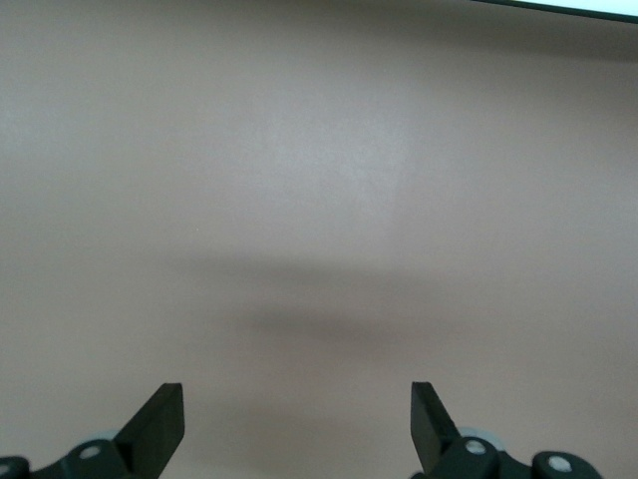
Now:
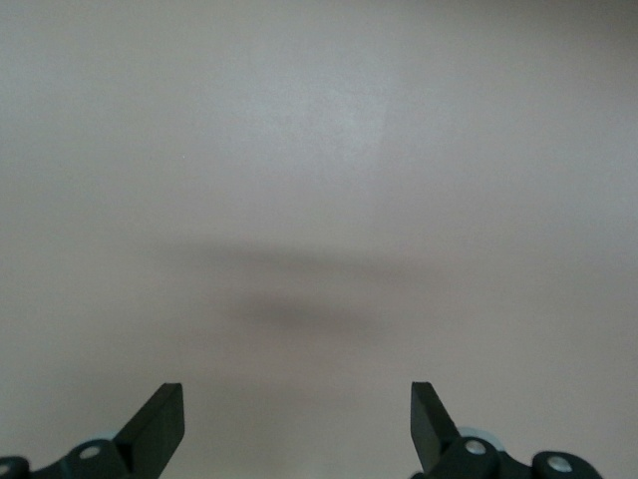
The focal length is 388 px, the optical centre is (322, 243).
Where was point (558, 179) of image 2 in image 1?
[570, 254]
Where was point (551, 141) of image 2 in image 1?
[562, 218]
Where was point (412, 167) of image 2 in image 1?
[423, 243]
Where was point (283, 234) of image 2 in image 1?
[295, 308]
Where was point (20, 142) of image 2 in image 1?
[42, 219]
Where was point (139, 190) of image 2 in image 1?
[154, 264]
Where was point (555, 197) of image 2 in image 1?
[568, 272]
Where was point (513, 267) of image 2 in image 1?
[528, 342]
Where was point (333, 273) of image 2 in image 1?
[345, 347]
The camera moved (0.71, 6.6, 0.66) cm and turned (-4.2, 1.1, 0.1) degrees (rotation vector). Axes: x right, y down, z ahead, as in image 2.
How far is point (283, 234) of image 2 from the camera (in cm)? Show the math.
Same point in image 1: (295, 308)
Lens distortion: small
Without the rotation = (295, 308) rotated by (4.2, -1.1, -0.1) degrees = (288, 279)
Disparity in y = 279 - 234 = 45 px
Pixels from centre = 279 - 243 = 36 px
Depth = (focal length · move down - pixels from centre · move ahead) / disparity = (388 · 6.6 - 36 · 0.66) / 45 = (2560.8 - 23.76) / 45 = 2537.04 / 45 = 56.4 cm
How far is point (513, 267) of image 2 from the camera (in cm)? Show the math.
Same point in image 1: (528, 342)
Lens distortion: small
Without the rotation = (528, 342) rotated by (4.2, -1.1, -0.1) degrees = (516, 311)
Disparity in y = 311 - 267 = 44 px
Pixels from centre = 311 - 243 = 68 px
Depth = (focal length · move down - pixels from centre · move ahead) / disparity = (388 · 6.6 - 68 · 0.66) / 44 = (2560.8 - 44.88) / 44 = 2515.92 / 44 = 57.2 cm
